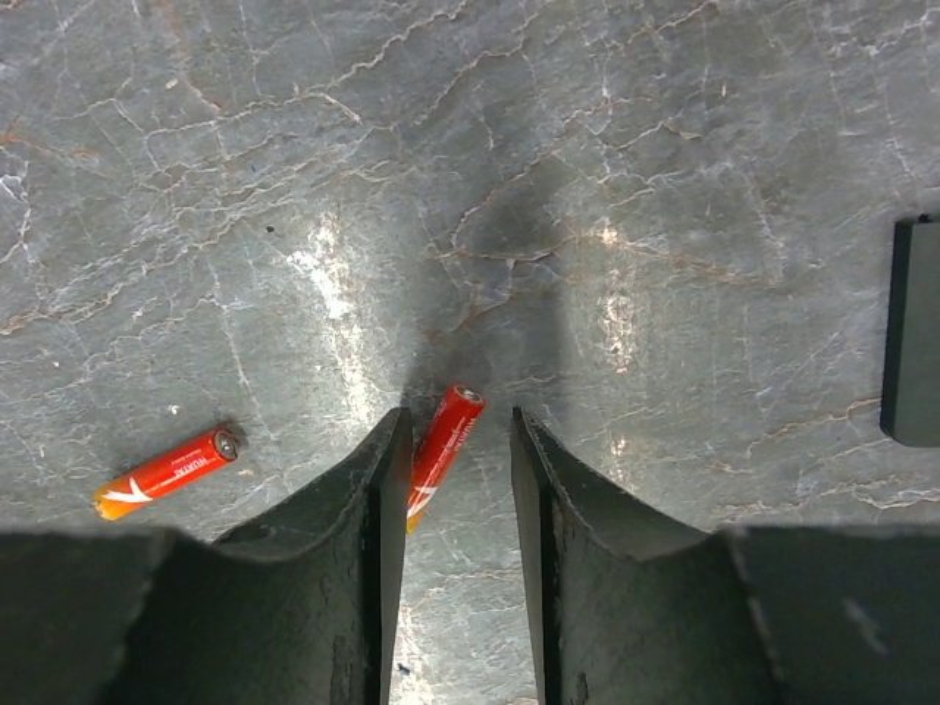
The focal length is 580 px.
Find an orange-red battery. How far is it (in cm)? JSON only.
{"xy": [213, 448], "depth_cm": 14.9}
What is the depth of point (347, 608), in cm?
7.5
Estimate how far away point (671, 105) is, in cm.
12.8
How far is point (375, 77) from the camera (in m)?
0.13
